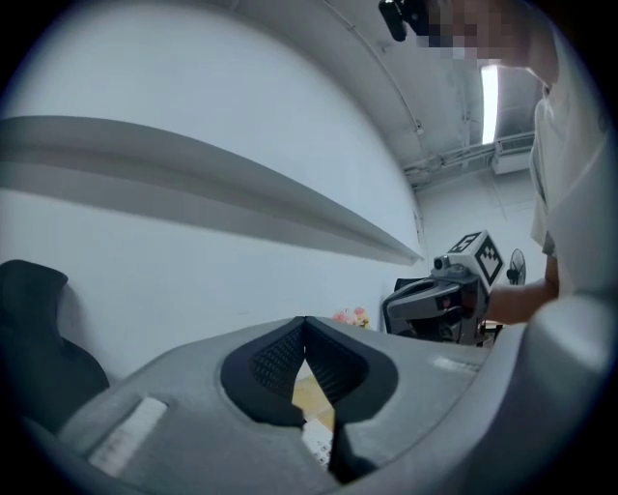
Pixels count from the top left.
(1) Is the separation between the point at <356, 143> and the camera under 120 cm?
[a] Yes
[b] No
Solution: [a]
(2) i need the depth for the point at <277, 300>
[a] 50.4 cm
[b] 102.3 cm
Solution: [a]
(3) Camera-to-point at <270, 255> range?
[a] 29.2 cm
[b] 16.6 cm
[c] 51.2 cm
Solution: [c]
